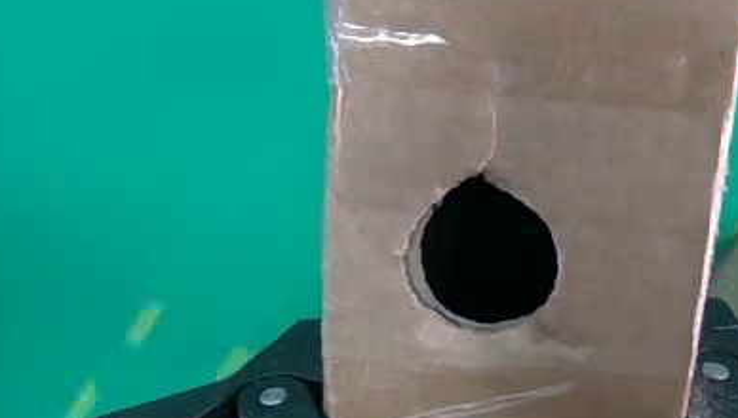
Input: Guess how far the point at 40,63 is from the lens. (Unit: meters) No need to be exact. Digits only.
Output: 0.55
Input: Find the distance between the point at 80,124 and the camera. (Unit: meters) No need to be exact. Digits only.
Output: 0.55
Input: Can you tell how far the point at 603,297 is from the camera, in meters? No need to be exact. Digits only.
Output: 0.10
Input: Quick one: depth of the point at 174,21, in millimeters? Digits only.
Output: 539
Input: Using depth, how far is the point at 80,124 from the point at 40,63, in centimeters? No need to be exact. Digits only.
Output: 5
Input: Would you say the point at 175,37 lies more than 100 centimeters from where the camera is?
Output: No.
